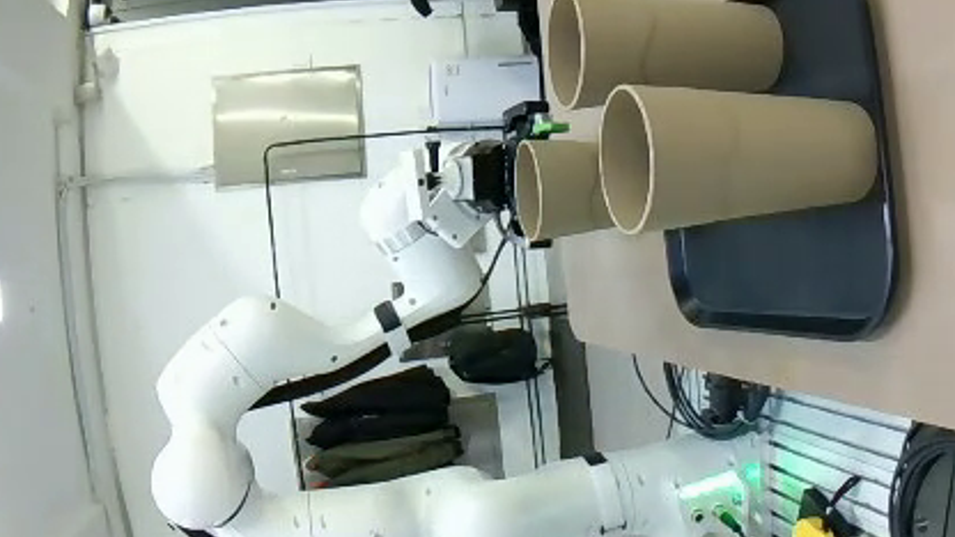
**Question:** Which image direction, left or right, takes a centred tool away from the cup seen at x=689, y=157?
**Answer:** left

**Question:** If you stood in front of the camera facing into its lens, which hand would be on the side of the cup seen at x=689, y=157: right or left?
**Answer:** left

